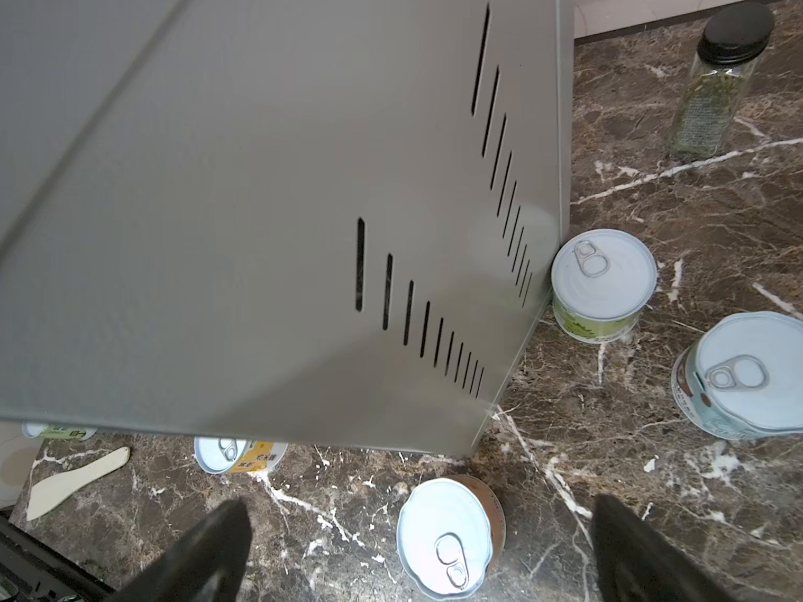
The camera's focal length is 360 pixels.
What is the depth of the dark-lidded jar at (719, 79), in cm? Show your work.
True size ≈ 4.4 cm
Edges: (691, 68), (745, 90)
Apparent size = √((745 − 691)² + (90 − 68)²) = 58 px
Distance from the camera = focal length × true size ÷ apparent size = 360 × 4.4 ÷ 58 = 27.3 cm
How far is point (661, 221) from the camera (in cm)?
33.9
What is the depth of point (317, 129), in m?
0.08
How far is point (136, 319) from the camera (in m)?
0.06
